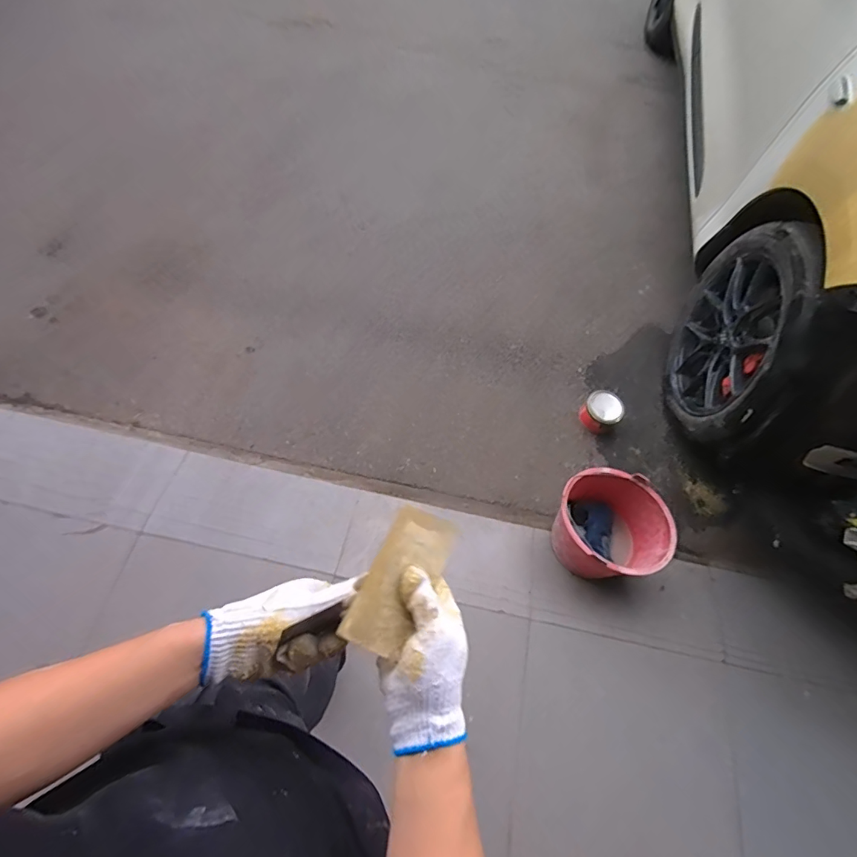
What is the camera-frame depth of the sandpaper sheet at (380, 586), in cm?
43.9
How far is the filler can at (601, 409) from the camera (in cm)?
172.1
